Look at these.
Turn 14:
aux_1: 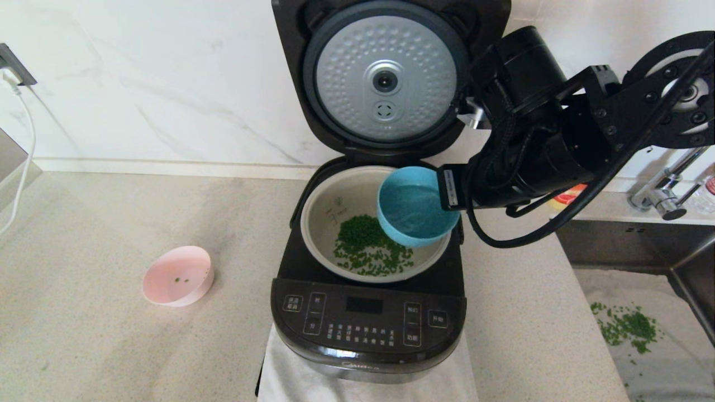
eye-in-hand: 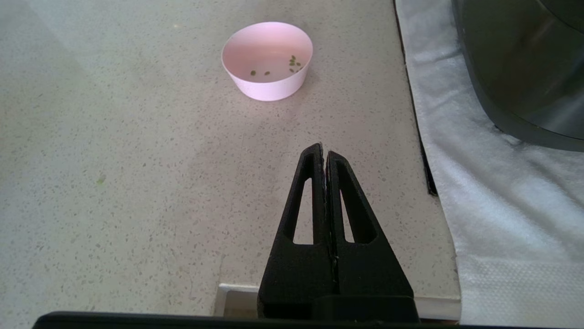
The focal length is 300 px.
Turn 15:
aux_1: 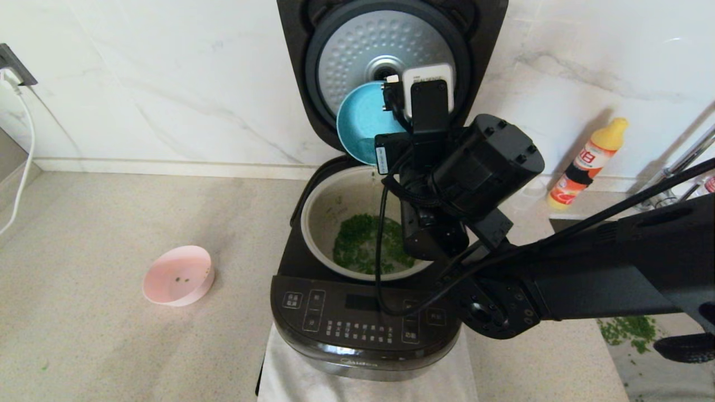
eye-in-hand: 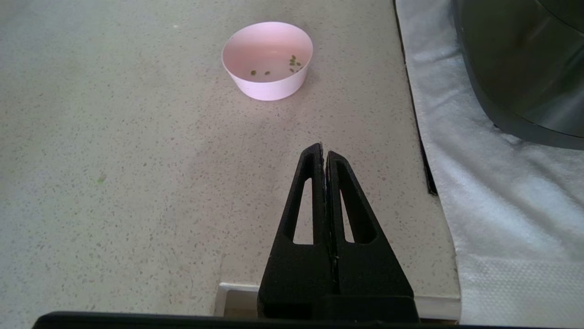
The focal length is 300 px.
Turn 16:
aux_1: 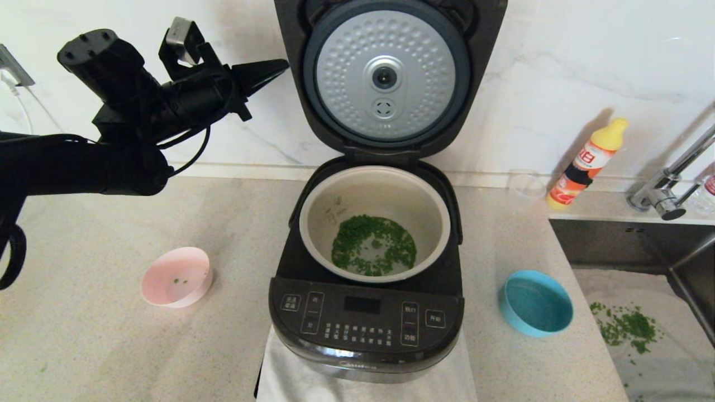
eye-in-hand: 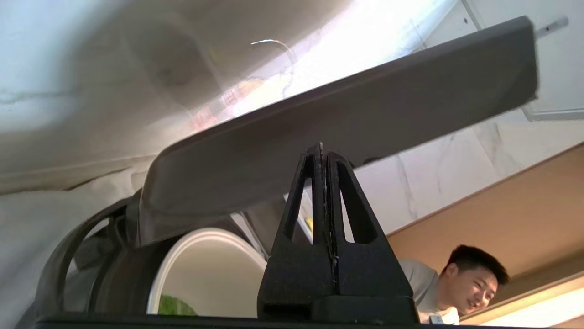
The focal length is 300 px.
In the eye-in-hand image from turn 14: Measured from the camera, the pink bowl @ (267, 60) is 18 in away.
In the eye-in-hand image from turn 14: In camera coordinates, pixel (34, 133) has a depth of 16 in.
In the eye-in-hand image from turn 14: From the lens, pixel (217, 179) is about 14 in away.
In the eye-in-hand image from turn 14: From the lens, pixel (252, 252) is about 12 in away.
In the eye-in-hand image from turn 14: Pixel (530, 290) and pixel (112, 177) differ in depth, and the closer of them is pixel (530, 290).
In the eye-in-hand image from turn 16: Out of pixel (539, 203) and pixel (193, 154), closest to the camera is pixel (193, 154).
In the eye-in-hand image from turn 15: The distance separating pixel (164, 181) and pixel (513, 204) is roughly 15 in.
